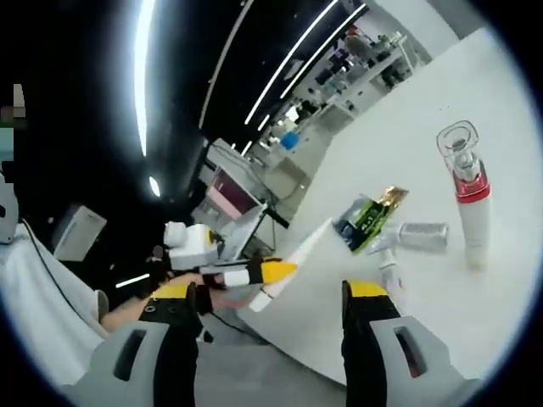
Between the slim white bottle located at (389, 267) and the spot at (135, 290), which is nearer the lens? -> The slim white bottle located at (389, 267)
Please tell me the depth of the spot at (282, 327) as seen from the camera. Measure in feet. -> About 1.1 feet
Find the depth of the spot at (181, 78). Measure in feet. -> About 6.7 feet
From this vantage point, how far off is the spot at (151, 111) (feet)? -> About 6.7 feet
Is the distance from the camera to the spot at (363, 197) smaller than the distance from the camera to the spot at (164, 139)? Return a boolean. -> True
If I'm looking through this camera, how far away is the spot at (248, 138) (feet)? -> About 18.3 feet
